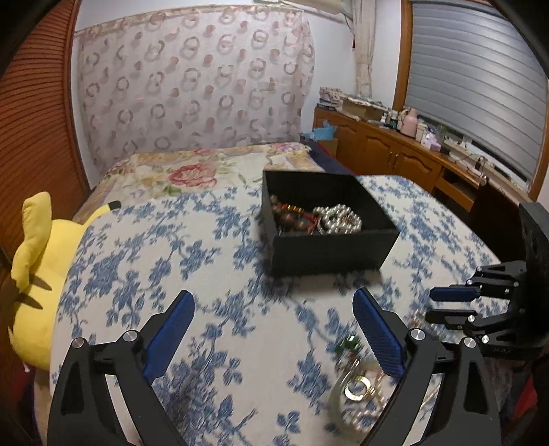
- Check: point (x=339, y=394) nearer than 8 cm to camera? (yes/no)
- No
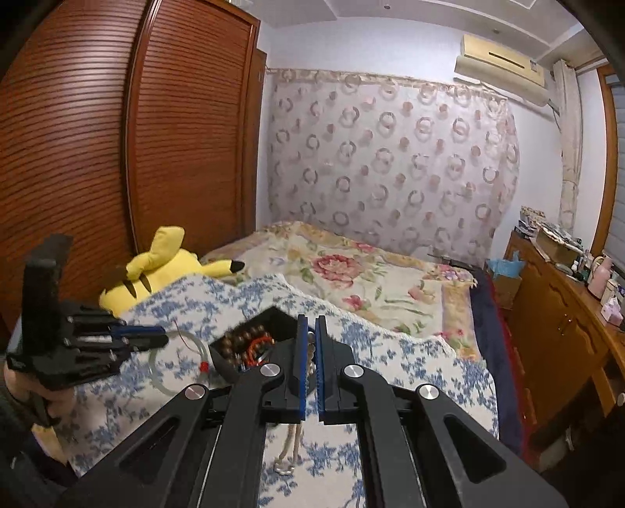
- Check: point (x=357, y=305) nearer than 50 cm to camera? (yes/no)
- No
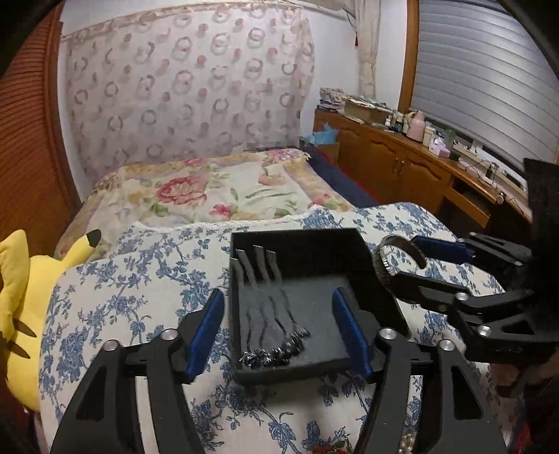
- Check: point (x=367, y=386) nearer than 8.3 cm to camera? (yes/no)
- No
